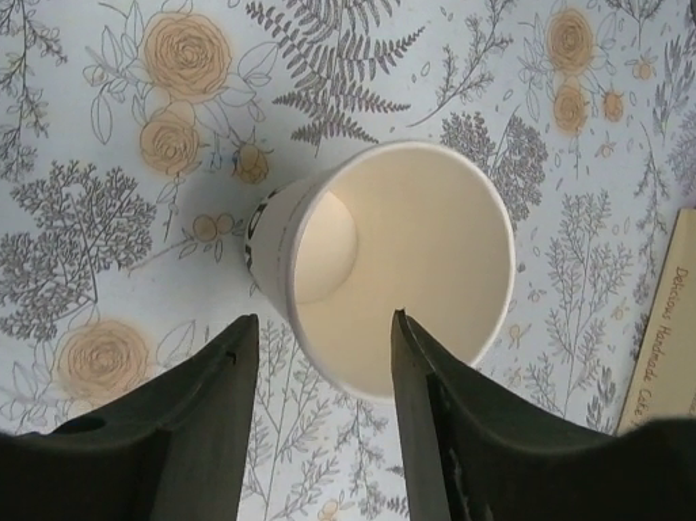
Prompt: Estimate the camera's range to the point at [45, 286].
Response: Approximately 0.229 metres.

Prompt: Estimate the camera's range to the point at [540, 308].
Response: Approximately 0.355 metres.

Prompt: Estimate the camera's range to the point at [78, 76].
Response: Approximately 0.224 metres.

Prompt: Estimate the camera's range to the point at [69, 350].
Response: Approximately 0.237 metres.

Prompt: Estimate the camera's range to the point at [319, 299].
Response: Approximately 0.285 metres.

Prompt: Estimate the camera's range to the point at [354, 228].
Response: Approximately 0.290 metres.

